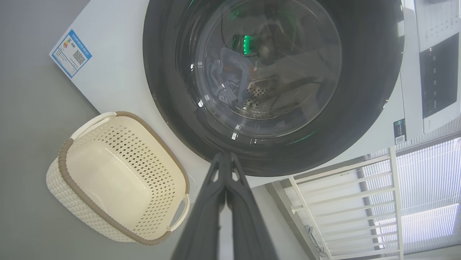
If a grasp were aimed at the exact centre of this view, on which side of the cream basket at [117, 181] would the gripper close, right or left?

Right.

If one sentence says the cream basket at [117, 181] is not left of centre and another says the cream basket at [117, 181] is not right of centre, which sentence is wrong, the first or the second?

The first.

